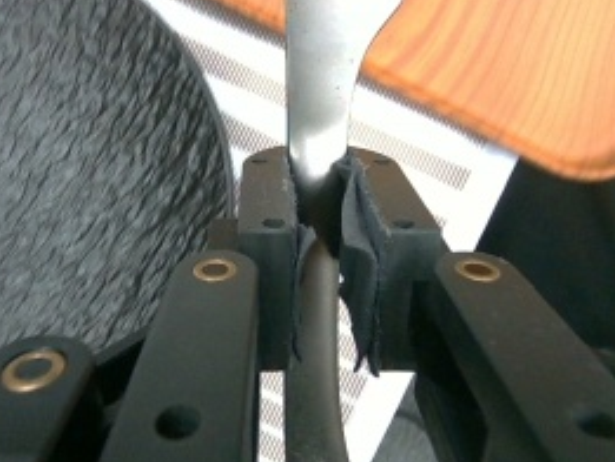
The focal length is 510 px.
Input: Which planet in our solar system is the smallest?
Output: Mercury
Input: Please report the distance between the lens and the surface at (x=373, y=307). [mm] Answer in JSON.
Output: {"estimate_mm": 82}
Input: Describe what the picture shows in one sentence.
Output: A dark gripper holds a shiny metal utensil above a white surface with grey stripes, with a dark textured round-edged object on the left and an orange wood-grained object at the upper right.
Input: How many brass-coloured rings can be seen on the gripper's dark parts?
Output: There are three brass-coloured rings.
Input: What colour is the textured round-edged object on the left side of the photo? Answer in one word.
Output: Black
